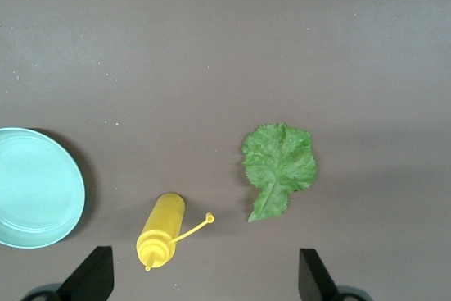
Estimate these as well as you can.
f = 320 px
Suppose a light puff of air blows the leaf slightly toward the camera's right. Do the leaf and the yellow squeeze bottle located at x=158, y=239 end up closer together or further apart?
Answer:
further apart
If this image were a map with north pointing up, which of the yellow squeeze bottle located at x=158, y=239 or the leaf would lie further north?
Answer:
the leaf
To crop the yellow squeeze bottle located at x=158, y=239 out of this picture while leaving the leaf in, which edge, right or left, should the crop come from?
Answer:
left
